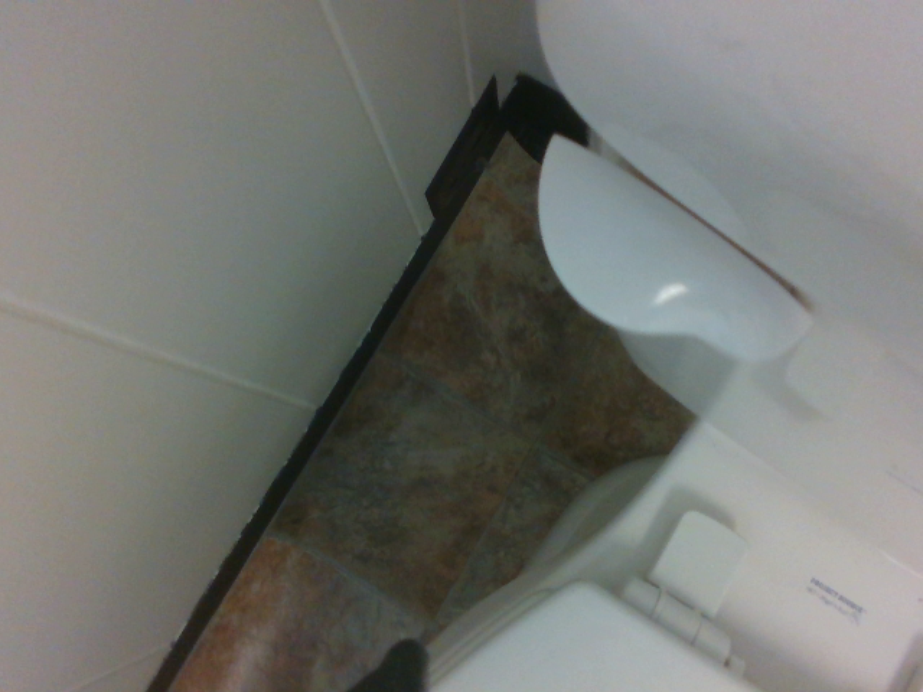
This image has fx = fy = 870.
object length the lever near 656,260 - 0.066 m.
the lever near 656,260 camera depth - 0.195 m.
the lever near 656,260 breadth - 0.029 m.
